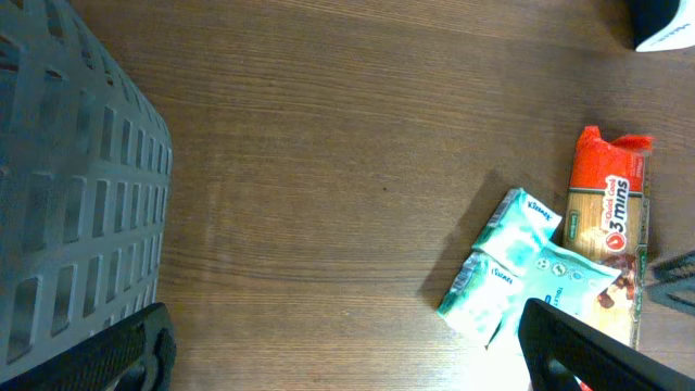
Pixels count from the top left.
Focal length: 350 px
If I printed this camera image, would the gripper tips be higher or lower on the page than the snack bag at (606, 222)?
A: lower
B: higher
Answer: A
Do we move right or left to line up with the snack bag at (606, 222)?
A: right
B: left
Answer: A
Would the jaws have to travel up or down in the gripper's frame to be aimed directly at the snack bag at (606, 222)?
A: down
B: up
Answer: A
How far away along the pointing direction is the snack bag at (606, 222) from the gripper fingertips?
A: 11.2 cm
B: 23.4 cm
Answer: B
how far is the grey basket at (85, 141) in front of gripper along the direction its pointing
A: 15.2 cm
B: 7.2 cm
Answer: B
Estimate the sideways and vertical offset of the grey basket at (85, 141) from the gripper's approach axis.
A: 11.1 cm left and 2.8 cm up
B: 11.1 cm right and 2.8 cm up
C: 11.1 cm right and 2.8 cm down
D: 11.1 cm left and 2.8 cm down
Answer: A
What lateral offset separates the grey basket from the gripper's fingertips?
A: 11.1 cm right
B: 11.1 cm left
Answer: B
